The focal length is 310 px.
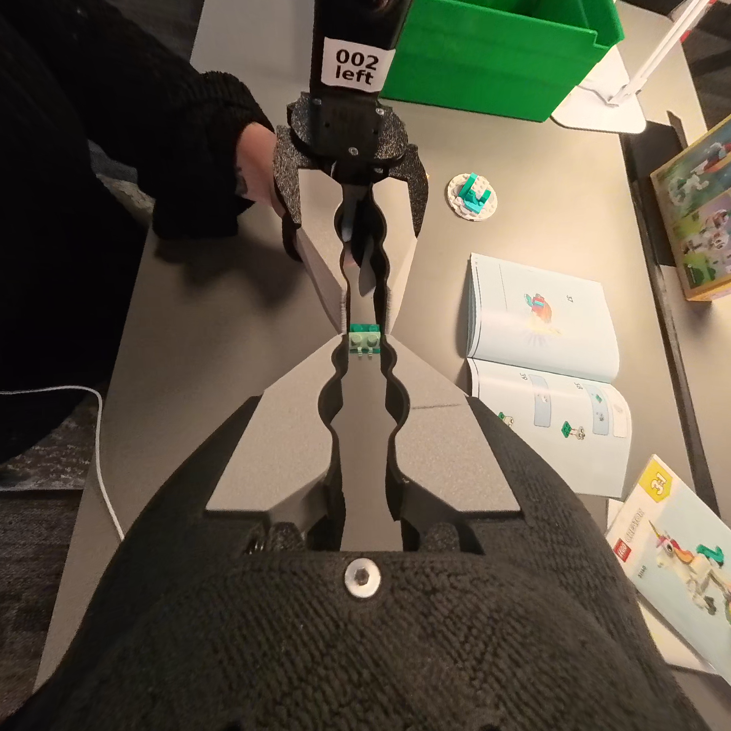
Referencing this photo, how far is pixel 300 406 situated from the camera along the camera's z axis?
0.092 metres

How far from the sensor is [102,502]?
23.5 cm

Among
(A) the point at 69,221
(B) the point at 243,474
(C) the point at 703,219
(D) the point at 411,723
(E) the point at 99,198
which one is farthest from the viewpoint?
(C) the point at 703,219

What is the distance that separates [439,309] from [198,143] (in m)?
0.254

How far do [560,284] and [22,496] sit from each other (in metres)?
0.753

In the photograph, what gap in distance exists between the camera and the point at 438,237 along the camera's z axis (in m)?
0.350

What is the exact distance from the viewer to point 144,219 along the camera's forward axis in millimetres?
407

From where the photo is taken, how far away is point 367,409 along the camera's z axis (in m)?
0.289

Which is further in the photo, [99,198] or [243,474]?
[99,198]

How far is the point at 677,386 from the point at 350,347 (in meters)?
0.426

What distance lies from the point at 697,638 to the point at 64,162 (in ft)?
2.169

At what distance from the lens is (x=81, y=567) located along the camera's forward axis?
0.223 meters

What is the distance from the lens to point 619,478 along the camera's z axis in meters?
0.309

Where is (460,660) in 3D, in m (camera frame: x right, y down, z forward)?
(0.013, 0.040, 0.042)

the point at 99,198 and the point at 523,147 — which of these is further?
the point at 523,147

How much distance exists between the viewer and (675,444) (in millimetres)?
339

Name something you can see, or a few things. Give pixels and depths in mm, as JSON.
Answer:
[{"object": "light green plate", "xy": [364, 341], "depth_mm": 153}, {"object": "open instruction booklet", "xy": [541, 344], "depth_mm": 322}, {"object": "green bin", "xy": [494, 59], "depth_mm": 343}]

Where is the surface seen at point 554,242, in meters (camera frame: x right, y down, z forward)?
(0.235, -0.152, 0.380)
